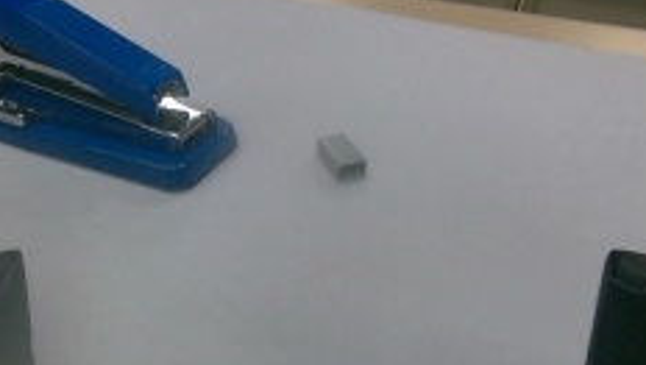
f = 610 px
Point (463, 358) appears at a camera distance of 18 cm.
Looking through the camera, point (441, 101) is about 31 cm away.
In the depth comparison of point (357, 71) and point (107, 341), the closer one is point (107, 341).
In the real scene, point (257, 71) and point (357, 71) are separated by 5 cm, point to point.
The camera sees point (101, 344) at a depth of 18 cm.
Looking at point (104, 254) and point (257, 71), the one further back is point (257, 71).
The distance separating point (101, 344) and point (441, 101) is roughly 21 cm.
